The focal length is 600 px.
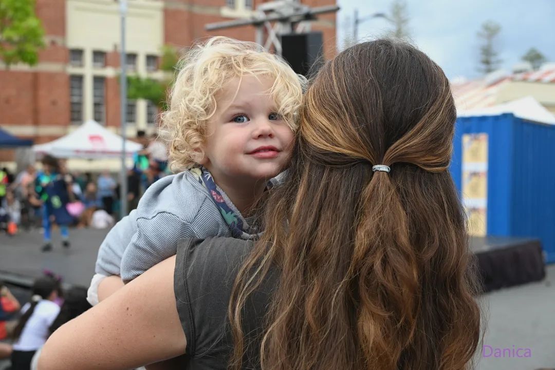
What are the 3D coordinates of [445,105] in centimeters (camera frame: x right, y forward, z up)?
(33, 119, 16)

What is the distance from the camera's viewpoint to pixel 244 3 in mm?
31812

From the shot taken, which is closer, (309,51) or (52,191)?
(309,51)

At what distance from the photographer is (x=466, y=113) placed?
31.6 feet

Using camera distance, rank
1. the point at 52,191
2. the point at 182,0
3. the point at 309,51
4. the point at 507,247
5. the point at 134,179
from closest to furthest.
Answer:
the point at 309,51 → the point at 507,247 → the point at 52,191 → the point at 134,179 → the point at 182,0

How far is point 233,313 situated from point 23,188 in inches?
630

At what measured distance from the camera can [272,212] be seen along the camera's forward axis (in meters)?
1.20

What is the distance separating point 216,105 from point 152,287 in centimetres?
52

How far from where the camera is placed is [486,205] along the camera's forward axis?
9.70 meters

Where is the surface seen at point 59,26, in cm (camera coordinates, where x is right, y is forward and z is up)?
(-989, 2736, 722)

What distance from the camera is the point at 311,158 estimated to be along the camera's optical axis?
1164 millimetres

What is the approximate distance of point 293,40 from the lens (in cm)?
669

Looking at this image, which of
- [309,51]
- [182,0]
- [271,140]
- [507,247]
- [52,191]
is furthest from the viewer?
[182,0]

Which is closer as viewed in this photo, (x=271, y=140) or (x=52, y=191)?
(x=271, y=140)

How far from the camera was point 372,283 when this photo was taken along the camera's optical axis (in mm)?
1112

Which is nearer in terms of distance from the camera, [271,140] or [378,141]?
[378,141]

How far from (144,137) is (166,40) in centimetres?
1559

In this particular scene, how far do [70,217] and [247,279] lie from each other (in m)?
9.88

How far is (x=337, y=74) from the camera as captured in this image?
3.91 ft

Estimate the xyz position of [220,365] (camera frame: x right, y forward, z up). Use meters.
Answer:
(-0.11, 1.14, -0.34)

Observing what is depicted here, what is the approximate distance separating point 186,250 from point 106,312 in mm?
186

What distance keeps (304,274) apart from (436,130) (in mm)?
376

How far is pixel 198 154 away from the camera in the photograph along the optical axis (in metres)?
1.53
